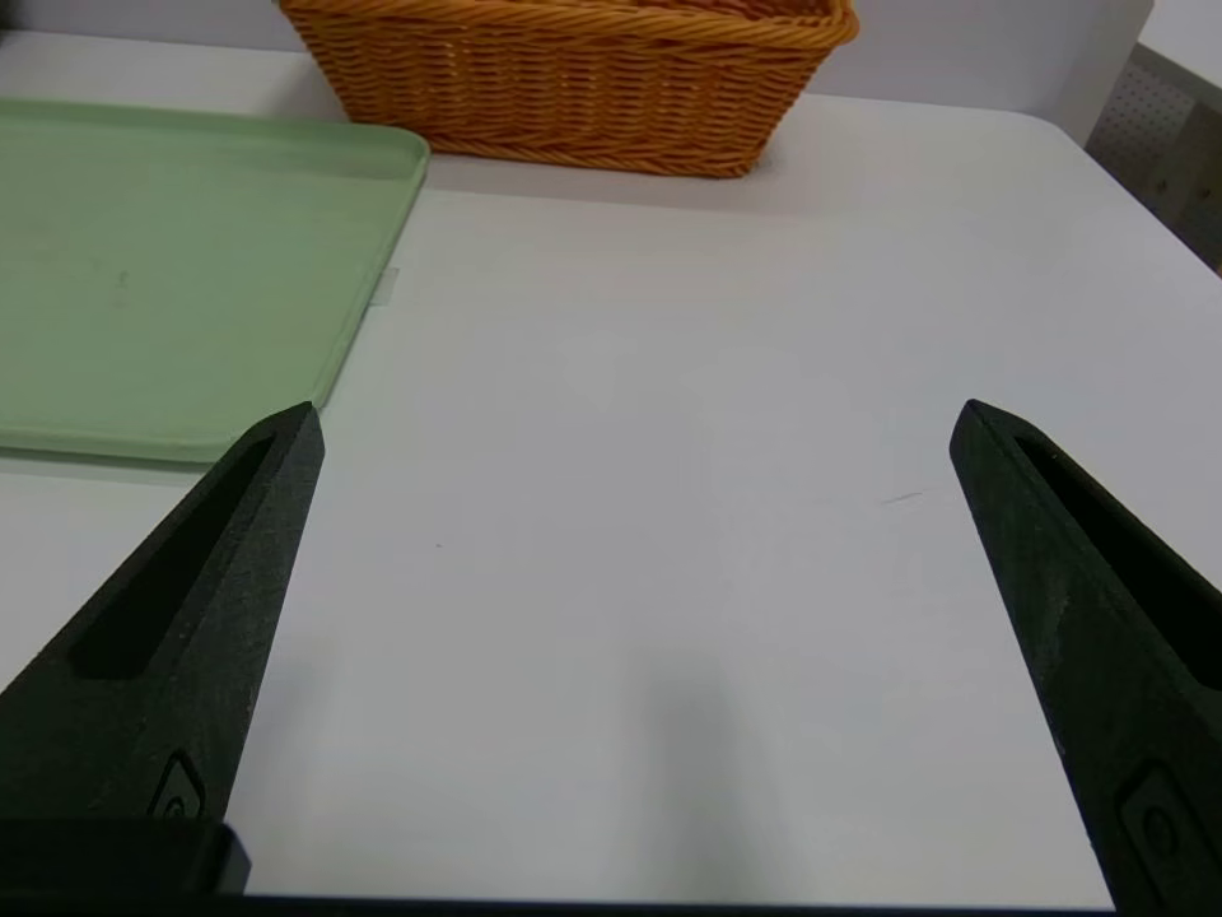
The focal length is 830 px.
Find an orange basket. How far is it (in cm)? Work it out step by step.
Position in the image: (603, 84)
Edges: (334, 88), (802, 88)
Span in the image = 802 − 334 = 468 px
True span ≈ 24.2 cm
Depth = focal length × true span ÷ span in the image = 830 × 24.2 ÷ 468 = 42.9 cm
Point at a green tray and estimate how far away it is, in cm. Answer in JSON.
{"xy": [55, 275], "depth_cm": 33.7}
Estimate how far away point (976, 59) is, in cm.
55.4
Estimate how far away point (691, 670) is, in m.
0.218
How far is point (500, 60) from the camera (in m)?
0.402
